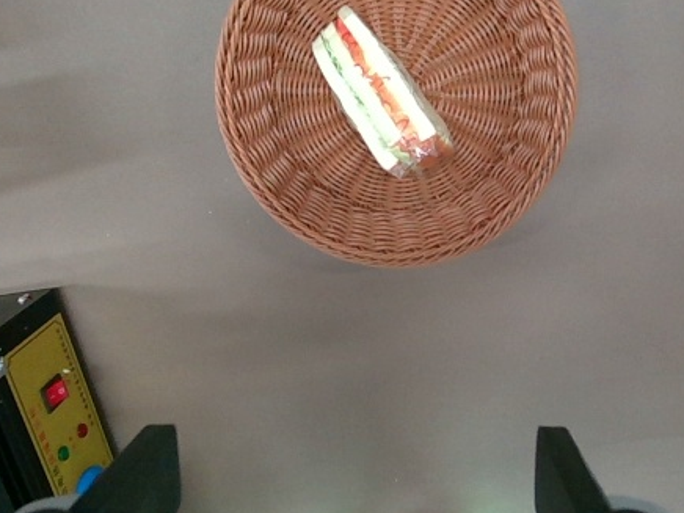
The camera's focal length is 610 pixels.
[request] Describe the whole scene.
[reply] A brown woven basket holding a wrapped sandwich sits on a plain grey surface. At the lower left is a black device with a yellow panel that has a red switch and a blue knob. Two dark gripper fingers show at the bottom edge.
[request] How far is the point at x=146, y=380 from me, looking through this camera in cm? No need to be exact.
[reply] 67 centimetres.
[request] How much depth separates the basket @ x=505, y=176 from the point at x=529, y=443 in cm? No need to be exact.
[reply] 13 centimetres.
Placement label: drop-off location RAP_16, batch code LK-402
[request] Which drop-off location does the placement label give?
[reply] The drop-off location is RAP_16.
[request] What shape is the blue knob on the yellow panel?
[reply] Round
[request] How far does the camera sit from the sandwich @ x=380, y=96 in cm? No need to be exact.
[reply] 44 centimetres.
